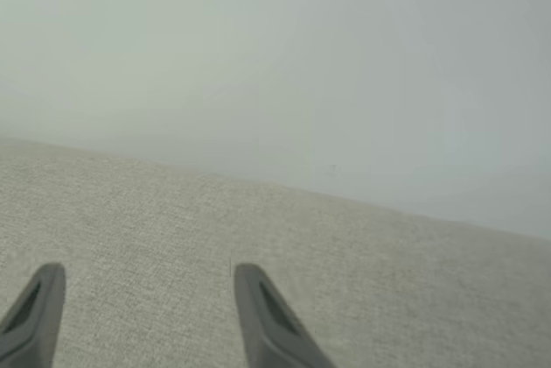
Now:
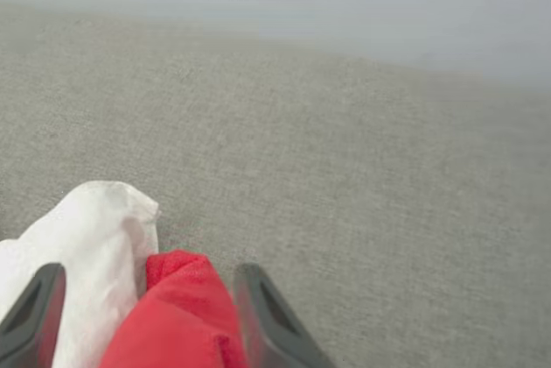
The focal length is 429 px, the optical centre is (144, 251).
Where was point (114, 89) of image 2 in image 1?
[135, 224]
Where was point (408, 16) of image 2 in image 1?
[444, 179]
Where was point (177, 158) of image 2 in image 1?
[224, 314]
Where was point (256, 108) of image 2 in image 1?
[320, 257]
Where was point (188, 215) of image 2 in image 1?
out of view
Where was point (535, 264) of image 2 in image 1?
out of view
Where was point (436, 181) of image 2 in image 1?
out of view
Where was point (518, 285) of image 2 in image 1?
out of view
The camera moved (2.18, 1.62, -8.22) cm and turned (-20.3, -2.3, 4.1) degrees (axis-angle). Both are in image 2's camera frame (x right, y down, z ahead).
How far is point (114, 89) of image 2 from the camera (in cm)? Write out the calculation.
In image 1: (135, 224)
Lens distortion: small
Without the rotation = (135, 224) rotated by (20.3, 2.3, -4.1) degrees = (144, 61)
Parallax in x = 144 - 114 = 30 px
Pixels from centre = 144 - 144 = 0 px
Depth = (focal length * move right - pixels from centre * move ahead) / parallax = (429 * 2.18 - 0 * (-8.22)) / 30 = (935.22 - 0) / 30 = 935.22 / 30 = 31.2 cm
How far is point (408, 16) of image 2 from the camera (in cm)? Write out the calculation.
In image 1: (444, 179)
Lens distortion: too large to triangulate
Estimated depth ≈ 40.4 cm
